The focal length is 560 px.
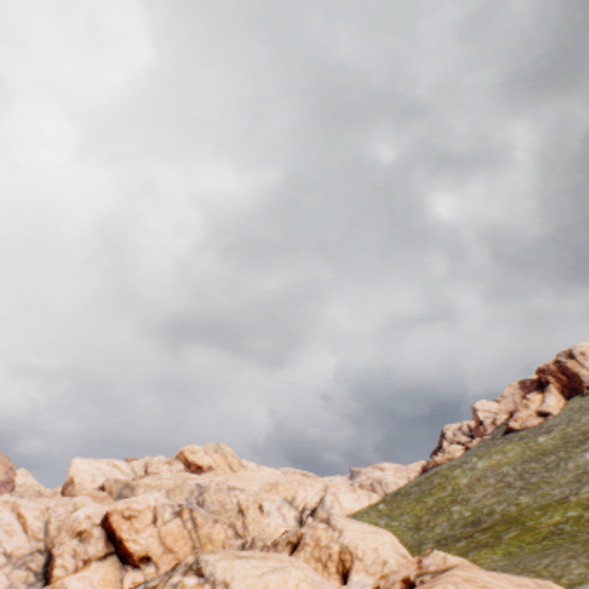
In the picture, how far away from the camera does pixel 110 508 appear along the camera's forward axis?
69759 mm

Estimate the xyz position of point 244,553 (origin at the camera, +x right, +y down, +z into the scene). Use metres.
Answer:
(-2.25, 11.49, 22.90)

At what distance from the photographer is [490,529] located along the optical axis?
5208cm

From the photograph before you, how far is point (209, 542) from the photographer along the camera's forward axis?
69.1m

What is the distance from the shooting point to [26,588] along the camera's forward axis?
68.5 meters

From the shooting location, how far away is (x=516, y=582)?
774 inches

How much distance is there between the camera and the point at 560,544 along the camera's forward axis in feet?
124

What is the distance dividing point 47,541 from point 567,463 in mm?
72088

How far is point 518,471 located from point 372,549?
175 feet

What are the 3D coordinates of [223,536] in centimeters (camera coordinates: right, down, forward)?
(-971, 3293, 7035)

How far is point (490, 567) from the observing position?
34321mm

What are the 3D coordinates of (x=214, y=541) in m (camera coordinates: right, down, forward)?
(-10.76, 33.27, 69.47)

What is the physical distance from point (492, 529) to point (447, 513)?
2196 cm

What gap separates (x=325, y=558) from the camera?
106ft

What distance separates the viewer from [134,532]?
6807cm

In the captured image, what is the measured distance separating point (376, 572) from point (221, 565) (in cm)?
1292
